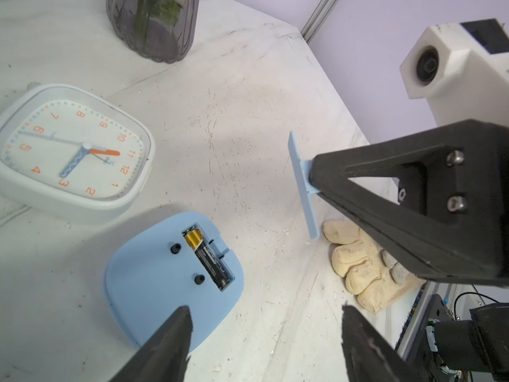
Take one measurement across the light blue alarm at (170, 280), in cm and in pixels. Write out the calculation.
Real size ≈ 8.8 cm
Edge pixels: (138, 234), (209, 335)
Size in pixels = √((209 - 138)² + (335 - 234)²) = 123 px
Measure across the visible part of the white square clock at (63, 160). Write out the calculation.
Real size ≈ 9.4 cm
Edge pixels: (43, 210), (91, 93)
Size in pixels = √((91 - 43)² + (210 - 93)²) = 126 px
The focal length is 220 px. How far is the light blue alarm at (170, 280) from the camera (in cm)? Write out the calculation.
Distance from the camera = focal length × real size / size in pixels = 220 × 8.8 / 123 = 15.7 cm
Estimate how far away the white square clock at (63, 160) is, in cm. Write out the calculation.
Distance from the camera = focal length × real size / size in pixels = 220 × 9.4 / 126 = 16.4 cm
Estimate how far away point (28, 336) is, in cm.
14.1
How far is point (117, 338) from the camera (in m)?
0.163
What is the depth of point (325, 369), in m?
0.246
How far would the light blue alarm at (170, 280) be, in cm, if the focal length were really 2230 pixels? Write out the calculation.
Distance from the camera = focal length × real size / size in pixels = 2230 × 8.8 / 123 = 159.5 cm
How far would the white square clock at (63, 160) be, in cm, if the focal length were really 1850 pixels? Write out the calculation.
Distance from the camera = focal length × real size / size in pixels = 1850 × 9.4 / 126 = 138.0 cm
